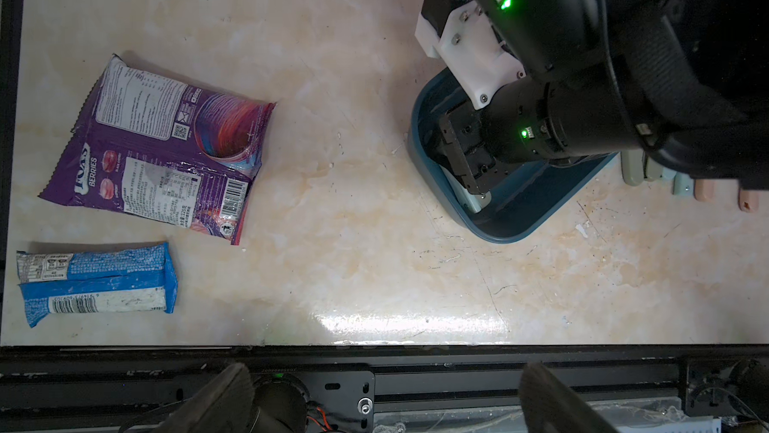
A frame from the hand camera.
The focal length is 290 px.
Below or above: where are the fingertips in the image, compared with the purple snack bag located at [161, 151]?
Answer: In the image, the fingertips are below the purple snack bag located at [161, 151].
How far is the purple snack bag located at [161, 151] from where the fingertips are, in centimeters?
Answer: approx 27.2 centimeters
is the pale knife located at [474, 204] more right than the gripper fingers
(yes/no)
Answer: Yes.
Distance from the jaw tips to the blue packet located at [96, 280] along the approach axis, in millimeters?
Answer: About 144 millimeters, forward only.
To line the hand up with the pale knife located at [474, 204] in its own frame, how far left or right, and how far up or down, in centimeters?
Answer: The sideways and vertical offset from the gripper's axis to the pale knife located at [474, 204] is 9.8 centimeters to the right and 3.2 centimeters down.
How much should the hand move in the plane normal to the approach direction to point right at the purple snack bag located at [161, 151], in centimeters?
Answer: Go 19.3 centimeters to the left and 2.6 centimeters up.
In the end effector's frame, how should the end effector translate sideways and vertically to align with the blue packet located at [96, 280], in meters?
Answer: The in-plane displacement from the gripper axis to the blue packet located at [96, 280] amounts to 0.252 meters to the left and 0.070 meters down.
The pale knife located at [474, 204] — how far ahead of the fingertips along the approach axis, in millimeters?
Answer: 215 millimeters forward.
